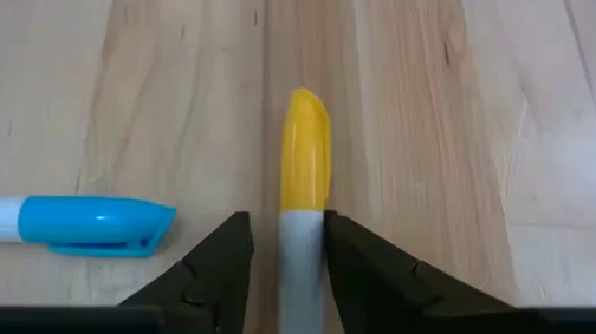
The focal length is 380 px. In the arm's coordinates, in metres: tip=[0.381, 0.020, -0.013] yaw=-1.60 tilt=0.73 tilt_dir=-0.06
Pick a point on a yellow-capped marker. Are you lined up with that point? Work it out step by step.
Yellow-capped marker: pixel (305, 151)
Spot straight below the gripper: (289, 231)
Gap right in the image ~ 0.003 m
Gap up in the image ~ 0.020 m
Image right, in the arm's axes = (cos(yaw), sin(yaw)) = (cos(-1.60), sin(-1.60)) = (-0.029, -1.000)
Image up, in the arm's axes = (-sin(yaw), cos(yaw)) = (1.000, -0.029)
Move = gap right * image right + gap up * image up = 0.003 * (-0.029, -1.000) + 0.020 * (1.000, -0.029) = (0.020, -0.004) m
New position = tip + move = (0.381, 0.020) + (0.020, -0.004) = (0.401, 0.016) m
Distance to move = sqrt(0.020**2 + (-0.004)**2) = 0.02040 m
Lined up (within 0.02 m)? 0.02040 >= 0.02, so no
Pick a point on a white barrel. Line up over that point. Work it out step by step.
White barrel: pixel (302, 268)
Spot straight below the gripper: (289, 231)
Gap right in the image ~ 0.001 m
Gap up in the image ~ -0.011 m
Image right, in the arm's axes = (cos(yaw), sin(yaw)) = (cos(-1.60), sin(-1.60)) = (-0.029, -1.000)
Image up, in the arm's axes = (-sin(yaw), cos(yaw)) = (1.000, -0.029)
Move = gap right * image right + gap up * image up = 0.001 * (-0.029, -1.000) + (-0.011) * (1.000, -0.029) = (-0.011, -0.001) m
New position = tip + move = (0.381, 0.020) + (-0.011, -0.001) = (0.370, 0.019) m
Distance to move = sqrt((-0.011)**2 + (-0.001)**2) = 0.011 m
Lined up to begin with (within 0.02 m)? 0.011 < 0.02, so yes
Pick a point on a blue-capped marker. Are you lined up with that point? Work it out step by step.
Blue-capped marker: pixel (92, 221)
Spot straight below the gripper: (289, 231)
Gap right in the image ~ -0.052 m
Gap up in the image ~ -0.001 m
Image right, in the arm's axes = (cos(yaw), sin(yaw)) = (cos(-1.60), sin(-1.60)) = (-0.029, -1.000)
Image up, in the arm's axes = (-sin(yaw), cos(yaw)) = (1.000, -0.029)
Move = gap right * image right + gap up * image up = -0.052 * (-0.029, -1.000) + (-0.001) * (1.000, -0.029) = (0.001, 0.052) m
New position = tip + move = (0.381, 0.020) + (0.001, 0.052) = (0.382, 0.072) m
Distance to move = sqrt(0.001**2 + 0.052**2) = 0.052 m
Lined up (within 0.02 m)? 0.052 >= 0.02, so no
